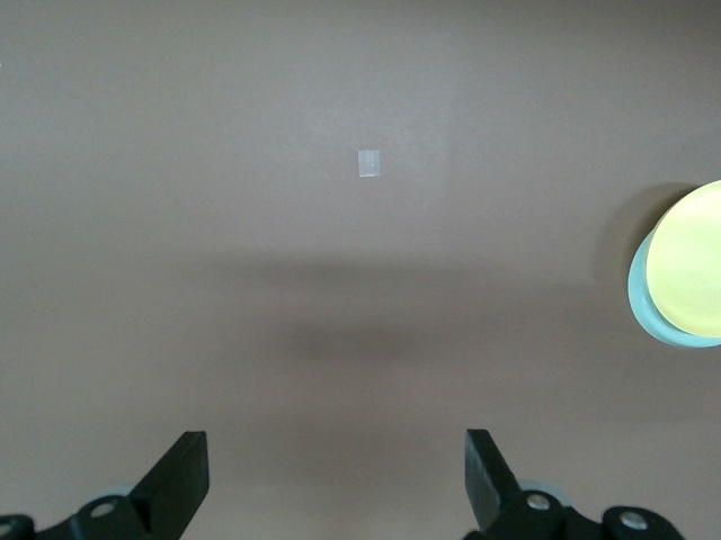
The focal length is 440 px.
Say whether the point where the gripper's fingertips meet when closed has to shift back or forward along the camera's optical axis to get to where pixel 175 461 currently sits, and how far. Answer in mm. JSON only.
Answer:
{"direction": "back", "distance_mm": 38}

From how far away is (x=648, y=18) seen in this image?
475 millimetres

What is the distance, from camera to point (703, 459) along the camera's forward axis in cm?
57.4

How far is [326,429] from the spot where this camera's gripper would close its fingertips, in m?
0.427

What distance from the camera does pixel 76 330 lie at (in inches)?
21.32

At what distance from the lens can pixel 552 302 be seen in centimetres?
53.5

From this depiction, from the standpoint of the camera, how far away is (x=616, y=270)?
52.9 centimetres

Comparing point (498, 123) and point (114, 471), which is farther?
point (114, 471)

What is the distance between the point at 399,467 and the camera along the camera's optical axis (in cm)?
57.5

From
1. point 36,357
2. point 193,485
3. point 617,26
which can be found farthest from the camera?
point 36,357

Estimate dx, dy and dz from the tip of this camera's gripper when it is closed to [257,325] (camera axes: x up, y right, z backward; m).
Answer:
(-0.001, -0.122, -0.376)

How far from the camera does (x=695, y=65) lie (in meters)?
0.484

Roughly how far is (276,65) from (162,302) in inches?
12.21

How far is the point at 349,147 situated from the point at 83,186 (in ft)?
1.036

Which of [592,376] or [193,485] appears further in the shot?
[592,376]

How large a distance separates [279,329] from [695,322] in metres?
0.501

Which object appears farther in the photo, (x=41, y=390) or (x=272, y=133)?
(x=41, y=390)

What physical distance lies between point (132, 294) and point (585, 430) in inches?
23.70

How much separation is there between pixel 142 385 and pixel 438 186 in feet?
1.466

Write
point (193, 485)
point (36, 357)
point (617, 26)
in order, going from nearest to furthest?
point (193, 485) < point (617, 26) < point (36, 357)

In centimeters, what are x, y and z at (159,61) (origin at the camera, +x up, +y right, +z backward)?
(23.9, -22.8, -48.3)

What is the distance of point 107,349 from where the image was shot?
546 millimetres

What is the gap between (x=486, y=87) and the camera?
19.22 inches

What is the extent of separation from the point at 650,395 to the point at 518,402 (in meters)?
0.171

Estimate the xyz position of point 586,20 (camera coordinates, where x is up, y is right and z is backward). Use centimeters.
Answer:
(28.0, 24.4, -47.5)

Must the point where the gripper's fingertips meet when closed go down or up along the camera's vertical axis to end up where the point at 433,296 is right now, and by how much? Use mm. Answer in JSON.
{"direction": "up", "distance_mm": 36}

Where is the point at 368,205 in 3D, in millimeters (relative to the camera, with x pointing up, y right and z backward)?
(82, 6, -513)
